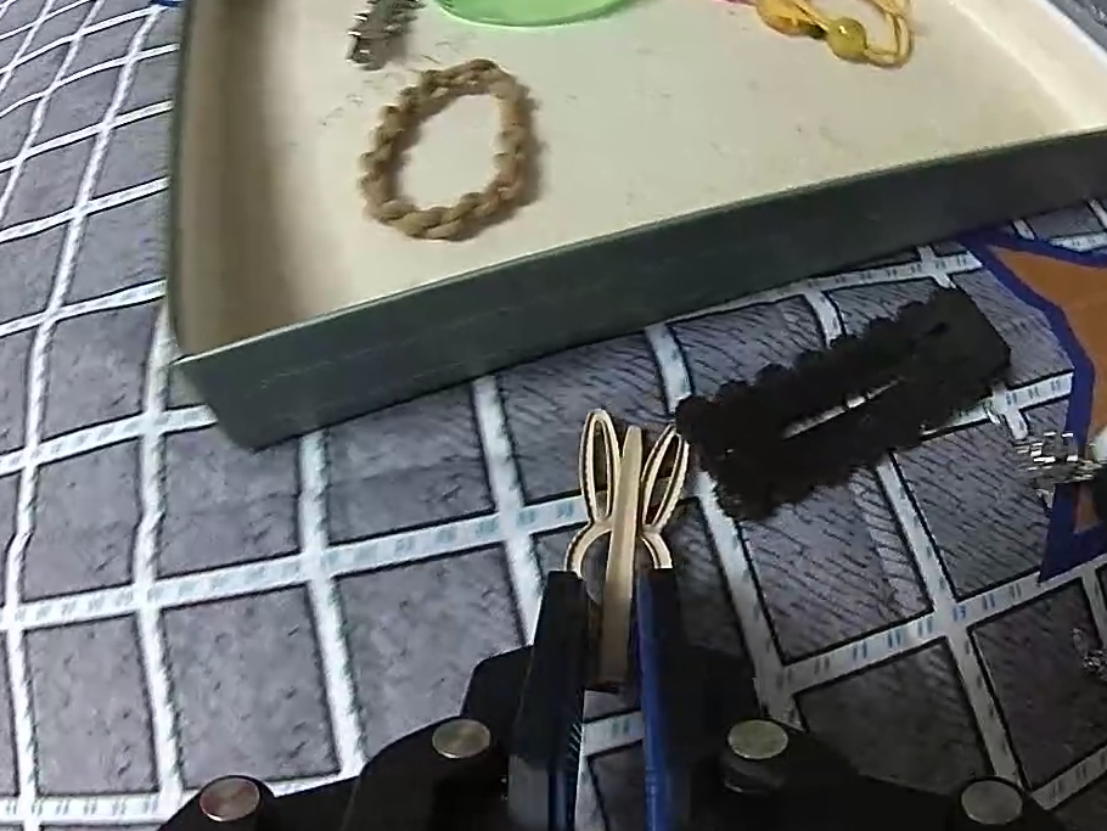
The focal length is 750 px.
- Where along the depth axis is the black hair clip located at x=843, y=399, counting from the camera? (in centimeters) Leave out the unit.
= 15.3
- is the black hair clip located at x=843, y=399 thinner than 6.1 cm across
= yes
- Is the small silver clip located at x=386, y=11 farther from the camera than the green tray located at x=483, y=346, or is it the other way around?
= small silver clip
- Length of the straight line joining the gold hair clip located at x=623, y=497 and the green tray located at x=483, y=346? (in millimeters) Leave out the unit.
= 41
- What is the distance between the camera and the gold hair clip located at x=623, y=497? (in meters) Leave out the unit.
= 0.141
